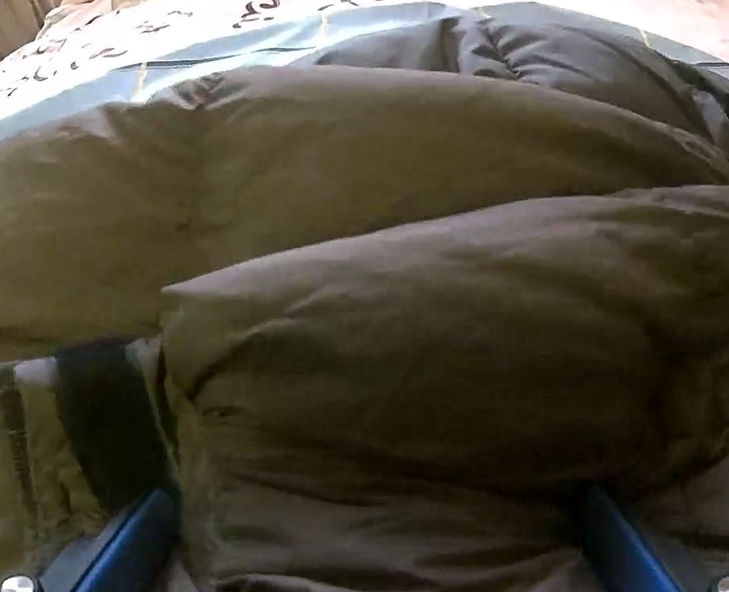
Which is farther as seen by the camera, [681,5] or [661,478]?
[681,5]

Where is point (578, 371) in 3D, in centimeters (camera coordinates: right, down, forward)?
(3.9, 1.3, 8.2)

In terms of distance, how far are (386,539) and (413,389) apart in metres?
0.03

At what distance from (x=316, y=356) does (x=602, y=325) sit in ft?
0.17

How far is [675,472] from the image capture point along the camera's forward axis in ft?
0.29

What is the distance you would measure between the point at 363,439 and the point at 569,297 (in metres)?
0.04

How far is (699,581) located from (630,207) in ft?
0.25

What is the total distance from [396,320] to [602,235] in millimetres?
44

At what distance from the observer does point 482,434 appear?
83 millimetres

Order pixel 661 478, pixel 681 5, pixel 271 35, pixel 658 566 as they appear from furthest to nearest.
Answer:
pixel 681 5 > pixel 271 35 > pixel 661 478 > pixel 658 566

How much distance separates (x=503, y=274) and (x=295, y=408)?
43 mm

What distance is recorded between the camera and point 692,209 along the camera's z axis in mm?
92

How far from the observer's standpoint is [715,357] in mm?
90

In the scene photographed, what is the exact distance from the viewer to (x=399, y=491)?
0.275 ft

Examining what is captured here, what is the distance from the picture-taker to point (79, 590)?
0.06 meters

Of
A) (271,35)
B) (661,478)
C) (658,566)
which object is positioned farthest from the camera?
(271,35)

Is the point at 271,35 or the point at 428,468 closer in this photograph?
the point at 428,468

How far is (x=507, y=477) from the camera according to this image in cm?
8.5

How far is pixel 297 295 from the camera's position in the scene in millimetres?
85

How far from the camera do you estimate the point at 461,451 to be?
8.3 centimetres

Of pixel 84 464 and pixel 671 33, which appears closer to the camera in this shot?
pixel 84 464

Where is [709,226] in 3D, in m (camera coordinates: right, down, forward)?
(0.077, -0.018, 0.090)

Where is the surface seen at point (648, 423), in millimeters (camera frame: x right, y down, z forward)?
(59, 25, 88)
